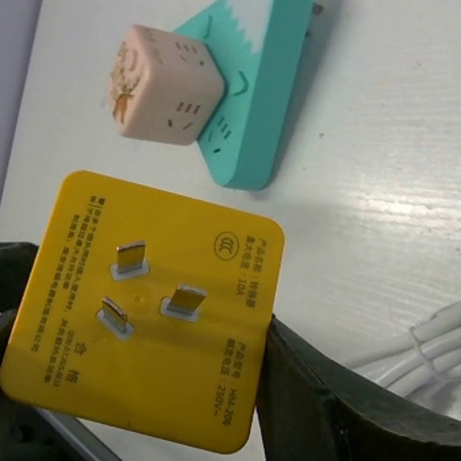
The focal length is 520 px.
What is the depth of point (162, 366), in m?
0.12
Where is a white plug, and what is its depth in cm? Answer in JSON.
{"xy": [166, 84], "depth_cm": 31.8}
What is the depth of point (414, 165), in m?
0.27
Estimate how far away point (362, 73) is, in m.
0.30
